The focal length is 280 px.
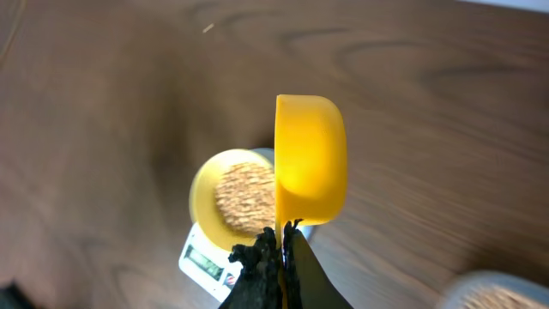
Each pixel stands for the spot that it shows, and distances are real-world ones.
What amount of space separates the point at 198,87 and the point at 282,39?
158mm

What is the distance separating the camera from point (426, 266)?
0.317m

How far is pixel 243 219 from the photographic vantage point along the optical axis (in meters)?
0.351

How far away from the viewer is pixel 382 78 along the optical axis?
0.359m

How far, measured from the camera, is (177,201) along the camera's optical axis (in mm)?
451

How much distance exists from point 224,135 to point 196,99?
0.086 meters

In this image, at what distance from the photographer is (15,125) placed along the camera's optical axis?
63.9 cm

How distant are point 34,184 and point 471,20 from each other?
820 mm

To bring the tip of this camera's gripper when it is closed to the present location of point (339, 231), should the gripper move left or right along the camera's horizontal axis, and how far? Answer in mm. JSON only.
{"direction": "right", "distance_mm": 86}

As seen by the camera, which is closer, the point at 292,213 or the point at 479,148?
the point at 292,213

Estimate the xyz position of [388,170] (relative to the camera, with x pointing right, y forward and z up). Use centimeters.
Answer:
(14.4, 34.4, -2.1)

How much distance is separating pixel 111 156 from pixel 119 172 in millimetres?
37

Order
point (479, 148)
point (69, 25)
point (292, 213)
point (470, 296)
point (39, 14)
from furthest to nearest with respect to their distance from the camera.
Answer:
point (39, 14), point (69, 25), point (479, 148), point (470, 296), point (292, 213)

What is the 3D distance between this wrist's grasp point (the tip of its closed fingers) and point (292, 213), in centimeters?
1.7

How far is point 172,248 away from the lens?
0.442m

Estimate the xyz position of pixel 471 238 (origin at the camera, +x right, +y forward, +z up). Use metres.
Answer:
(0.220, 0.304, -0.094)

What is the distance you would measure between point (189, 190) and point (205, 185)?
10.5 cm

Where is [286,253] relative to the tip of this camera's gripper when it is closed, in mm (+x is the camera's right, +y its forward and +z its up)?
(4, -17, 7)

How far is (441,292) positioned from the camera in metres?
0.308

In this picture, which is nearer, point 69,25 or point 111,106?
point 111,106

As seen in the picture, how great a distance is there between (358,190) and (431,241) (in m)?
0.098

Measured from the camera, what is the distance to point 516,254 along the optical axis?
0.289 m

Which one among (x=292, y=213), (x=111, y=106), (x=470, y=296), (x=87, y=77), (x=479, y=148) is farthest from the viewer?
(x=87, y=77)

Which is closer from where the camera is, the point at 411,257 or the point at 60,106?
the point at 411,257

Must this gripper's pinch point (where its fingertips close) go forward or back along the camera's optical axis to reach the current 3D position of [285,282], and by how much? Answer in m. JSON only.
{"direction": "back", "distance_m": 0.026}

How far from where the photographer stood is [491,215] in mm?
301

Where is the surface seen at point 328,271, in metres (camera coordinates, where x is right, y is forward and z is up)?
(0.072, 0.354, -0.151)
